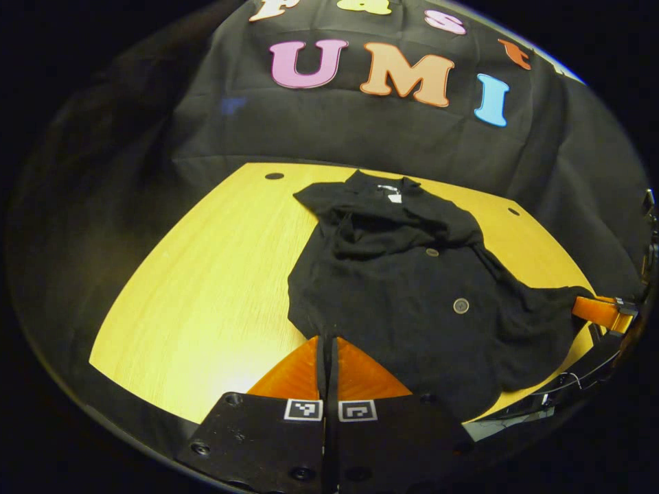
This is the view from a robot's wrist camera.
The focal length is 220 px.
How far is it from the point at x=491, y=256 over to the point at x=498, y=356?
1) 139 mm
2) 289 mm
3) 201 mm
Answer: 3)
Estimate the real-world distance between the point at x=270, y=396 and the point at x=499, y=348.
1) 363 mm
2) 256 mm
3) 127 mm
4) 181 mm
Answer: 2)
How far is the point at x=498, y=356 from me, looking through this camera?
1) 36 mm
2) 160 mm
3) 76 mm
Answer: 2)
